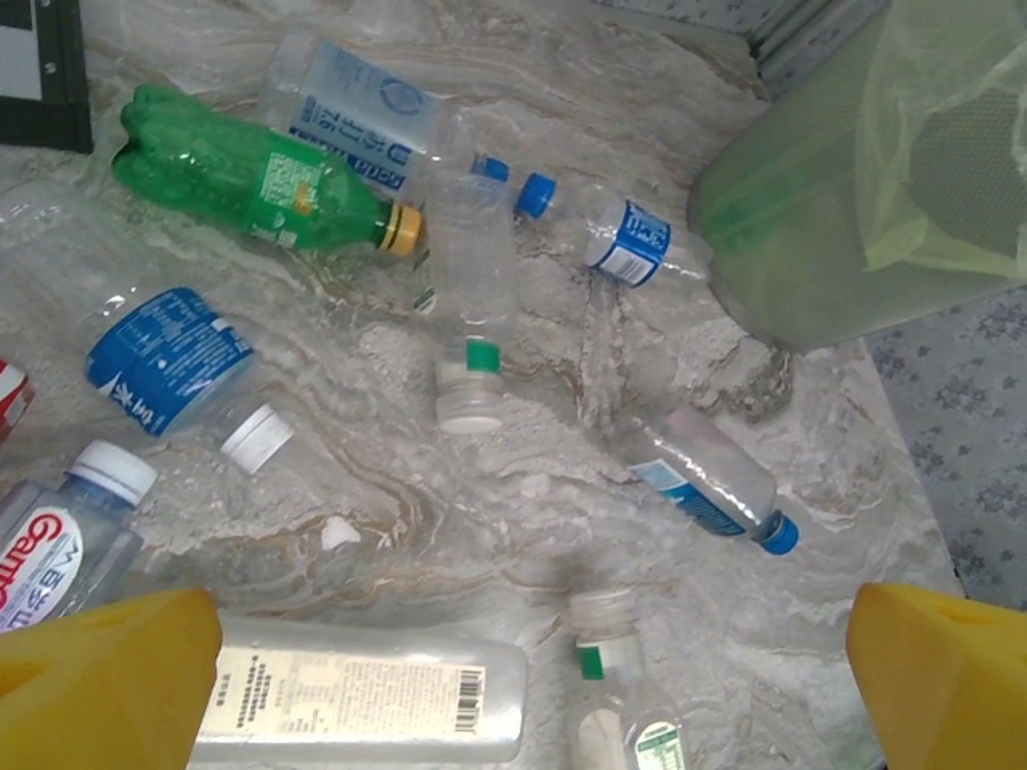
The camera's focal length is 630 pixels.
How far should the jaws open to grab the white cap located at [105, 464]? [mm] Leave out the unit.
18
What distance separates the white cap located at [105, 464] from the camera? [mm] Leave out the unit.
274
Which has more distance from the camera: the blue cap located at [536, 196] or the white printed label located at [40, 560]?
blue cap
